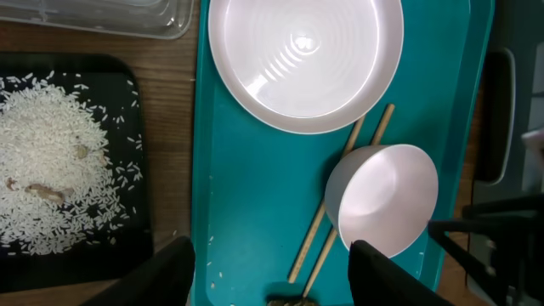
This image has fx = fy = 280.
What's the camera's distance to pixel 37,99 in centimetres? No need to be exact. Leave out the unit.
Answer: 23
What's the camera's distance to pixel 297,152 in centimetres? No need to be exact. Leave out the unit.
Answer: 29
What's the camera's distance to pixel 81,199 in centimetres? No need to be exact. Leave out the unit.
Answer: 25
